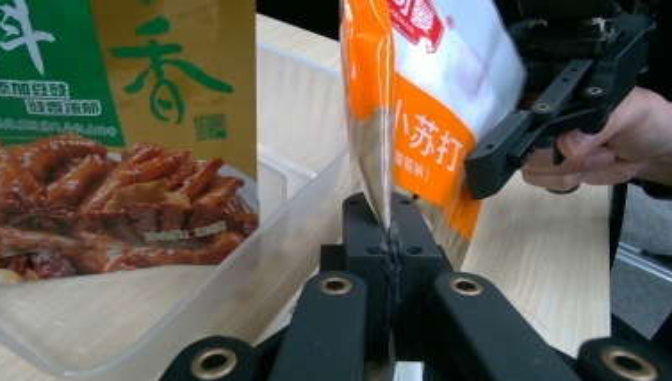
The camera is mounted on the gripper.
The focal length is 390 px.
Input: Quick one: the point at (38, 120) or the point at (639, 317), which is farther out from the camera?
Output: The point at (639, 317).
Input: How far does the camera sit from the point at (430, 155)? Answer in meters. A rough figure will do.
Output: 0.14 m.
Input: Estimate the distance between the camera and the point at (0, 282). Answer in meters. A rough figure will do.
Output: 0.22 m.
Input: what is distance of the point at (175, 100) to the camera
Answer in meters. A rough figure will do.
Output: 0.17 m.
Input: What distance is the point at (138, 253) from the camera at? Answer in meters. A rough figure will do.
Output: 0.22 m.
Input: Quick one: depth of the point at (270, 102)? Answer in meters. A rough figure will do.
Output: 0.32 m.
